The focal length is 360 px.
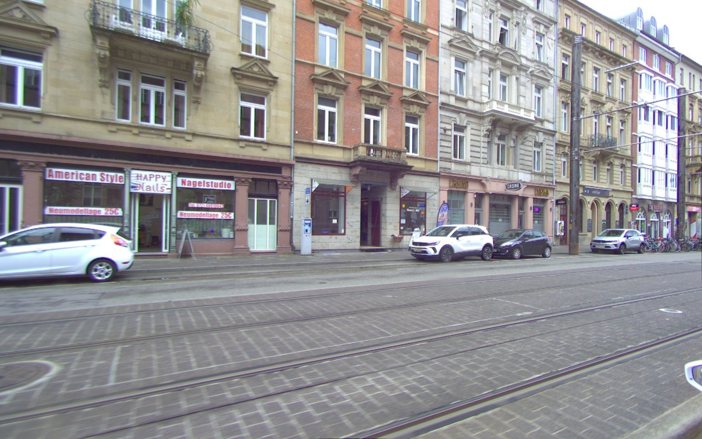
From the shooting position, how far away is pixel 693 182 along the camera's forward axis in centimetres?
4132

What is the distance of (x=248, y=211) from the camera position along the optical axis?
1606 cm

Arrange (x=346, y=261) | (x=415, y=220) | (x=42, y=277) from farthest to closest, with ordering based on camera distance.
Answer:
(x=415, y=220)
(x=346, y=261)
(x=42, y=277)

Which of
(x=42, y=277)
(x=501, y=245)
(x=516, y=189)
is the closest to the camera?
(x=42, y=277)

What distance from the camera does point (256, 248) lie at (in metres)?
15.8

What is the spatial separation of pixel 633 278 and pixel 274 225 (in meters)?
13.2

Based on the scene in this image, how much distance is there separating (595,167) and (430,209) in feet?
61.9

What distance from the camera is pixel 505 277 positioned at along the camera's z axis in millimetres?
9492

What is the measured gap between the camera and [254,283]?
8736 millimetres

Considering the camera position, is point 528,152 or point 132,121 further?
point 528,152

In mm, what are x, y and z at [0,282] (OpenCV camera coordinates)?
(-8454, 1385, 8626)

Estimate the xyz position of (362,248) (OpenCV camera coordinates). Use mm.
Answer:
(430, 1309, 18536)

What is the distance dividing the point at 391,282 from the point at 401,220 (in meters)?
11.7

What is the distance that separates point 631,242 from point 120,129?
94.9ft

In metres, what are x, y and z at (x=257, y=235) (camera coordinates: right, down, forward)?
(-4.32, 0.58, 16.20)

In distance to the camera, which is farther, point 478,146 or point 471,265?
point 478,146

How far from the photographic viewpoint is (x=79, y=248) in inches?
353

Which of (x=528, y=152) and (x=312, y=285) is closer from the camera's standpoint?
(x=312, y=285)

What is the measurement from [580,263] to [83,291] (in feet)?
53.3

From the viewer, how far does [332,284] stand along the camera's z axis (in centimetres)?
821

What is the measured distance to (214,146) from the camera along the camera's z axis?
1506 cm

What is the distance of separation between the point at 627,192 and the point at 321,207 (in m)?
29.0

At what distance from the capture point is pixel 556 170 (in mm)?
27367
